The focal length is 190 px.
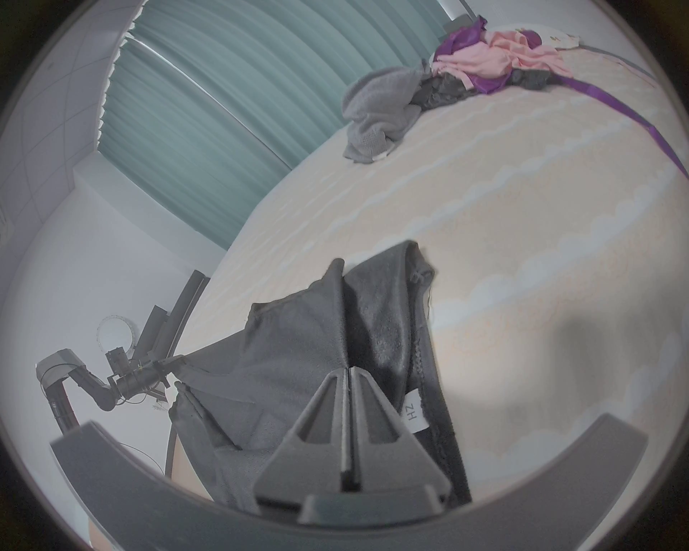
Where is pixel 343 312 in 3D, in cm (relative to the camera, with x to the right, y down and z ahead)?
(0.0, 2.4, 12.1)

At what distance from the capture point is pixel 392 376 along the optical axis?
0.279 feet

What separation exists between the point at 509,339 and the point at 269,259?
13.76 inches

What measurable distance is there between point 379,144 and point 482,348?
290mm

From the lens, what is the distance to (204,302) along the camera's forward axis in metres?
0.669

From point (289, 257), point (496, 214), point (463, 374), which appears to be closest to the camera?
point (463, 374)

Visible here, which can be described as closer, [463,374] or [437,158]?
[463,374]

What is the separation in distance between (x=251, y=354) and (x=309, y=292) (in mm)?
98

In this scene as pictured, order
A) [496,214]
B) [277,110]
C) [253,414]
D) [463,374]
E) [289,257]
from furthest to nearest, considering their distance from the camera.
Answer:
[277,110] → [289,257] → [253,414] → [496,214] → [463,374]

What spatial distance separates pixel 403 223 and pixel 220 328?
0.387 metres

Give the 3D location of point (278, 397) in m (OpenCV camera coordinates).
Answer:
(-0.051, 0.096, 0.125)

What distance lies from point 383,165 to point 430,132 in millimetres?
89

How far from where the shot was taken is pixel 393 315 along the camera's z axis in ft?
0.329

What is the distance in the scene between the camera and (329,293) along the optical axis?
137mm

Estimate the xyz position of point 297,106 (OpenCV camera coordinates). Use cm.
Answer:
(-34.9, -128.5, 108.4)

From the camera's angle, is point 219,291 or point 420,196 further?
point 219,291

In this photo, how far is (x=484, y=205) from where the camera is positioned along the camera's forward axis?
107 millimetres

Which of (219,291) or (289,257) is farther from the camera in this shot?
(219,291)

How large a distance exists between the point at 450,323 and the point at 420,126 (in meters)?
0.333

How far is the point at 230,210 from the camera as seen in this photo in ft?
6.215

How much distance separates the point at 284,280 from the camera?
239mm

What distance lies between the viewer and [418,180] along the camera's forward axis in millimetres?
173

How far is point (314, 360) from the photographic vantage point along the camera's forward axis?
120mm
